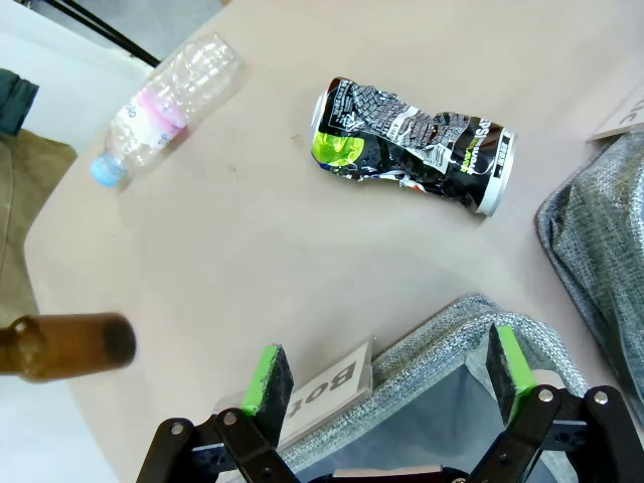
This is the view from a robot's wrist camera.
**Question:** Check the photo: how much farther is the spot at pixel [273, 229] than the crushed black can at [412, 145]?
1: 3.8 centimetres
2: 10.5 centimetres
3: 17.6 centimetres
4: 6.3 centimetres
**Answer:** 4

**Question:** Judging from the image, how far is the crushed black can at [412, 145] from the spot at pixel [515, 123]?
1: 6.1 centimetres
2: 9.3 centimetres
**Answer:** 2

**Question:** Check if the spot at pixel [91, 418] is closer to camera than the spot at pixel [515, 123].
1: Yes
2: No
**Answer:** 2

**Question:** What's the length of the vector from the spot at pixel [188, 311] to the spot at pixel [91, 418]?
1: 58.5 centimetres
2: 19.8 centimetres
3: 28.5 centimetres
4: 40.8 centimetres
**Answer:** 2

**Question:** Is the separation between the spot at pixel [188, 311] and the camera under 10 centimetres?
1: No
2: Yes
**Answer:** 1

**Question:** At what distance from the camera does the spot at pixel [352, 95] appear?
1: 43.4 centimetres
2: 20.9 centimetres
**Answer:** 2

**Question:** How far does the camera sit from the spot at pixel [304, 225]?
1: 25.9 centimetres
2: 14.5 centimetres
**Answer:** 1

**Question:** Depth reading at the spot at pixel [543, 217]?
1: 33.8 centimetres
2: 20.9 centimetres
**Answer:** 2

